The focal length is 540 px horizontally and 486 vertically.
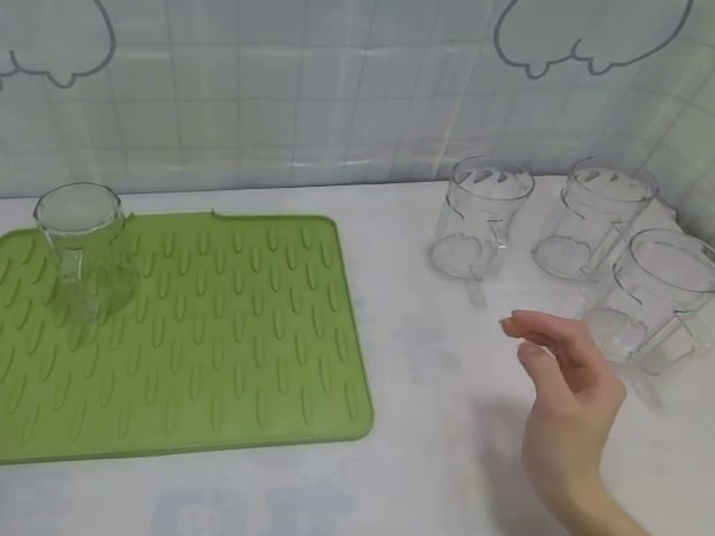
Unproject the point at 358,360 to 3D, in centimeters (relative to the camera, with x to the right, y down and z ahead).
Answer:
(0.0, 9.8, 52.4)

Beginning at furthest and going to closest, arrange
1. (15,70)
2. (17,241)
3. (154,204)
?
(154,204) → (17,241) → (15,70)

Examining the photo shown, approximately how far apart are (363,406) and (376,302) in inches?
5.12

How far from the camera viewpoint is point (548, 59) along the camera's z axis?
0.64 meters

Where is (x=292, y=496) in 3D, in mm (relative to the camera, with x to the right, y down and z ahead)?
(-53, 202, 434)

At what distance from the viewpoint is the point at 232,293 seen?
1.856ft

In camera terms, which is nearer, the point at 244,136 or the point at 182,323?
the point at 182,323

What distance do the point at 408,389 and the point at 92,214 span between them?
0.37 metres

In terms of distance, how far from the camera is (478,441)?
1.559 feet

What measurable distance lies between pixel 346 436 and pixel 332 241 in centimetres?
25.6

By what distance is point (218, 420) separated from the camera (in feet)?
1.52

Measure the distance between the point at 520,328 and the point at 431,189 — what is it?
0.35m

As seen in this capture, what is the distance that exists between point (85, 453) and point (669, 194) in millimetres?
755

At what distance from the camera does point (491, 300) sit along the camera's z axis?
0.59m

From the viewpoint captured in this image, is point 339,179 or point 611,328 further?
point 339,179

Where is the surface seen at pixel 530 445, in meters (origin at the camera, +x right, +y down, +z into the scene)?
(0.113, 0.129, 0.375)

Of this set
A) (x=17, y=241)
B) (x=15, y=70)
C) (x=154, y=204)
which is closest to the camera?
(x=15, y=70)

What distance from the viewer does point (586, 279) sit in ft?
2.03

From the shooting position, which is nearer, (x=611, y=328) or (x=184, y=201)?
(x=611, y=328)

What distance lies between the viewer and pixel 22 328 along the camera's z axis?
50.7 cm

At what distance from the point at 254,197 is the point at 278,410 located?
1.073ft

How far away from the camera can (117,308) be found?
537 millimetres

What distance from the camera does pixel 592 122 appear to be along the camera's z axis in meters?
0.71
